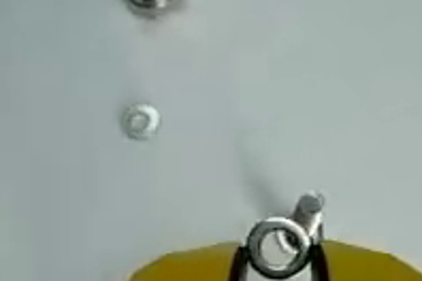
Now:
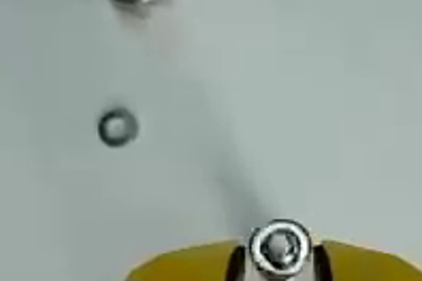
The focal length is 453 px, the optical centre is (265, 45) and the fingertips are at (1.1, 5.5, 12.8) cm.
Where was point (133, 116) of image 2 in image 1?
[154, 114]
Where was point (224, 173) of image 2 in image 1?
[242, 166]
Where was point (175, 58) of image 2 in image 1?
[193, 61]
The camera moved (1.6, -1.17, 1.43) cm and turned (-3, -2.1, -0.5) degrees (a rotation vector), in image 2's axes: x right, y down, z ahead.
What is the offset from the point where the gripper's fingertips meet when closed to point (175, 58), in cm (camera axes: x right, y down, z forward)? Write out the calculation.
Match in image 1: (193, 61)
Lens distortion: small
With the camera's turn undone = (193, 61) rotated by (3, 2.1, 0.5) degrees = (210, 37)
Disparity in x = 210 - 175 = 35 px
Pixels from centre = 210 - 265 = -55 px
Depth = (focal length * move right - pixels from centre * move ahead) / disparity = (453 * 1.6 - (-55) * 1.43) / 35 = (724.8 - (-78.65)) / 35 = 803.45 / 35 = 23.0 cm
Right of the camera = (x - centre x) * depth / focal length = (175 - 265) * 23.0 / 453 = -4.6 cm
Down from the camera = (y - centre y) * depth / focal length = (58 - 45) * 23.0 / 453 = 0.7 cm
Offset = (right, down, depth) - fingertips = (-4.6, 0.7, 23.0) - (1.1, 5.5, 12.8) = (-5.7, -4.8, 10.2) cm
Between the fingers? no
